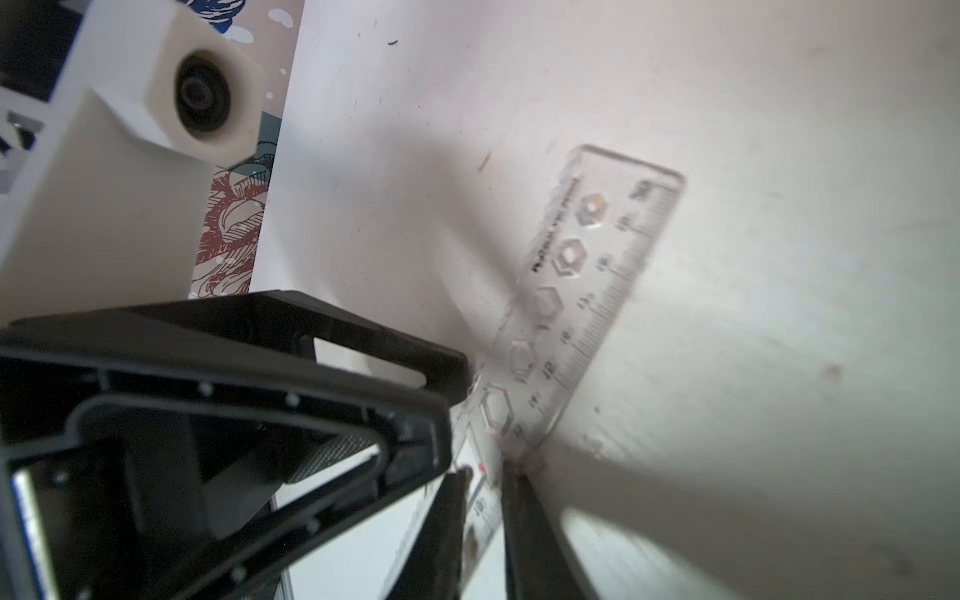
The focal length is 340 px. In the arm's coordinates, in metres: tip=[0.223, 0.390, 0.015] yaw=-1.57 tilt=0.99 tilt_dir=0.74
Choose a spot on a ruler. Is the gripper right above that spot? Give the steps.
Ruler: at (615, 198)
Going straight down, the gripper lands at: (497, 484)
Gap right in the picture ≈ 0.043 m
Gap up in the picture ≈ 0.067 m
Picture right, in the arm's axes = (cos(yaw), sin(yaw)) = (cos(-1.57), sin(-1.57)) = (0.001, -1.000)
Picture up, in the arm's axes = (-sin(yaw), cos(yaw)) = (1.000, 0.001)
Move = gap right × picture right + gap up × picture up = 0.043 × (0.001, -1.000) + 0.067 × (1.000, 0.001) = (0.067, -0.043) m
New position = tip + move = (0.223, 0.390) + (0.067, -0.043) = (0.290, 0.347) m
Distance to move = √(0.067² + (-0.043)²) = 0.080 m
Lined up (within 0.02 m)? 0.080 ≥ 0.02, so no
